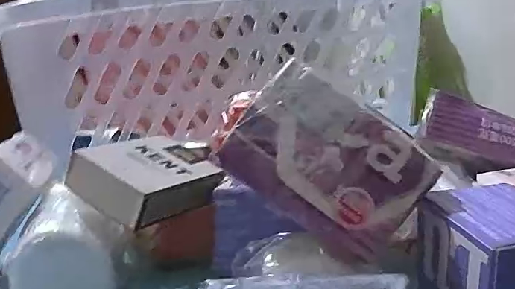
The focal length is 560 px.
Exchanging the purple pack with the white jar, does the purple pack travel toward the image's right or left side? left
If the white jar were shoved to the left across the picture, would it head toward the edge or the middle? the edge
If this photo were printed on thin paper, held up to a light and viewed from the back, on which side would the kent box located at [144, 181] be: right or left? right
